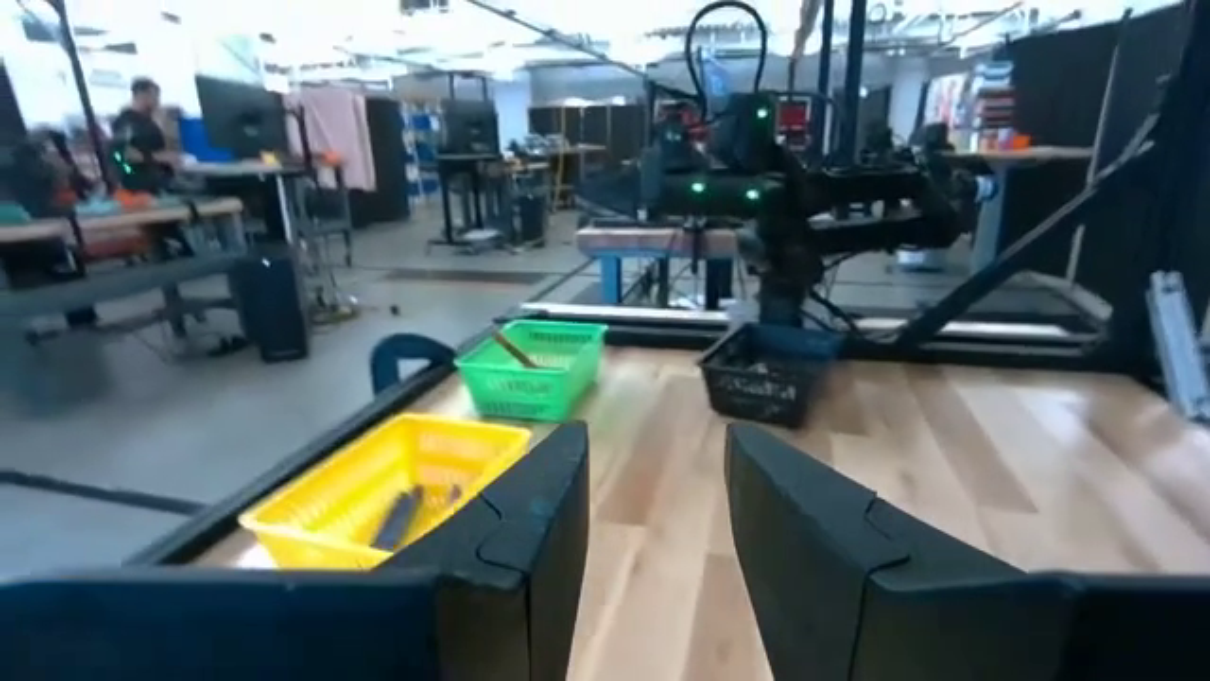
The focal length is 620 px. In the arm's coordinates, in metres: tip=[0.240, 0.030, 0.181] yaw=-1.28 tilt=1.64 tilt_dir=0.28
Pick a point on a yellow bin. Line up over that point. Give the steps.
Yellow bin: at (418, 447)
Where the gripper would land: below the image
Error right in the image ≈ -0.161 m
Error up in the image ≈ 0.328 m
Image right, in the arm's axes = (cos(yaw), sin(yaw)) = (cos(-1.28), sin(-1.28)) = (0.287, -0.958)
Image up, in the arm's axes = (-sin(yaw), cos(yaw)) = (0.958, 0.287)
Move = error right × image right + error up × image up = -0.161 × (0.287, -0.958) + 0.328 × (0.958, 0.287) = (0.268, 0.248) m
New position = tip + move = (0.240, 0.030) + (0.268, 0.248) = (0.508, 0.278) m
Length of the move = √(0.268² + 0.248²) = 0.365 m
Lined up before moving (within 0.02 m)? 0.365 ≥ 0.02, so no
